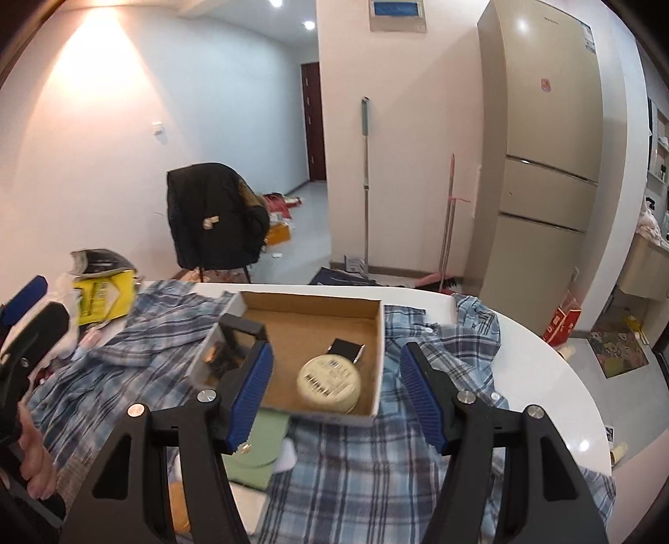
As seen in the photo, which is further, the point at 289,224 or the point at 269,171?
the point at 269,171

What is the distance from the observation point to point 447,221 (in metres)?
1.23

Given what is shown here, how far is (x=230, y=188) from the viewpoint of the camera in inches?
51.70

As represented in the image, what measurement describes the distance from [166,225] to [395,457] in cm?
216.6

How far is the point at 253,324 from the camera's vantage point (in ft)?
1.03

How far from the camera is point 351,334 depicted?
1.246 feet

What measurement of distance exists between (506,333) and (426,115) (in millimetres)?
1307

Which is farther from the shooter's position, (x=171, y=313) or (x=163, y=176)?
(x=163, y=176)

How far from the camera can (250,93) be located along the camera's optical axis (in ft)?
7.62

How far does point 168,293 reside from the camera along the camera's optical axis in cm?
48.4

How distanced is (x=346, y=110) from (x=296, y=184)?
9.047 ft

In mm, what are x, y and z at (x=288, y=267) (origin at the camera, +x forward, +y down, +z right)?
(2014, -95, -356)

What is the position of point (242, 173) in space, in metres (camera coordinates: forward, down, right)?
(2.581, -1.183, -1.019)

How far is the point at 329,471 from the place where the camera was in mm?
218

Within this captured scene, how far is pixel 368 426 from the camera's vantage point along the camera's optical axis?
258 millimetres

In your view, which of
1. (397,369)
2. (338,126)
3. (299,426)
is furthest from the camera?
(338,126)

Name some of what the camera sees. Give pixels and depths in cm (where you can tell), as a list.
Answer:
- black frame-shaped stand (234,350): 32.7 cm
- round cream tin (329,381): 26.6 cm
- open cardboard box (379,364): 29.8 cm
- small black box (346,348): 32.5 cm
- green pouch (266,444): 22.3 cm
- yellow package (103,295)

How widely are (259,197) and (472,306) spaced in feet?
4.57
